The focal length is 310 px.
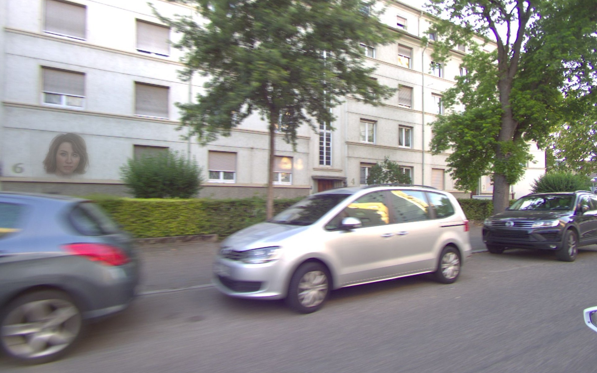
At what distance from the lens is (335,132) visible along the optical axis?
20.9m

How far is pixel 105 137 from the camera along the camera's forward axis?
14.4 m

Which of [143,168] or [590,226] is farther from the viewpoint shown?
[143,168]

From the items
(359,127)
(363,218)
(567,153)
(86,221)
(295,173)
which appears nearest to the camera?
(86,221)

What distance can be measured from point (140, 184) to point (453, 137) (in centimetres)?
1417

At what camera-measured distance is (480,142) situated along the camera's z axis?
48.7 feet

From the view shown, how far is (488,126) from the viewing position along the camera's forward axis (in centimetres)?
1462

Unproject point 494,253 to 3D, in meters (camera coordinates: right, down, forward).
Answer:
(5.38, 1.78, 8.39)

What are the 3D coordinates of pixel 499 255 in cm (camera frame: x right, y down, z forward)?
(537, 178, 814)

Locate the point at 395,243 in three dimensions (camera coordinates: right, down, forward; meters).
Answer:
(1.50, 0.85, 4.74)

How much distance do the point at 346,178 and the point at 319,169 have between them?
7.13 ft

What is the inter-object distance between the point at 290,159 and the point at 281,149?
3.06ft

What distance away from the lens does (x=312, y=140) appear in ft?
65.5

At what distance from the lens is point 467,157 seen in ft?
55.5

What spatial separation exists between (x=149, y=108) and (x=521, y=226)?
52.4 ft

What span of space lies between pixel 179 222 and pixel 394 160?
17949mm

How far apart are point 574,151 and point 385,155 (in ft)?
119

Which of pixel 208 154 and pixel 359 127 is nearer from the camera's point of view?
pixel 208 154

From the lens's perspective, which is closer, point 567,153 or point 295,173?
point 295,173

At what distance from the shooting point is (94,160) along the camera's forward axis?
14.2m

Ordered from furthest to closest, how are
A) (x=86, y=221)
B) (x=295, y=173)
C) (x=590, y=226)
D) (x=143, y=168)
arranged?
1. (x=295, y=173)
2. (x=143, y=168)
3. (x=590, y=226)
4. (x=86, y=221)

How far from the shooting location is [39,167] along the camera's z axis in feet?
44.3

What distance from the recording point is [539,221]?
7206 millimetres
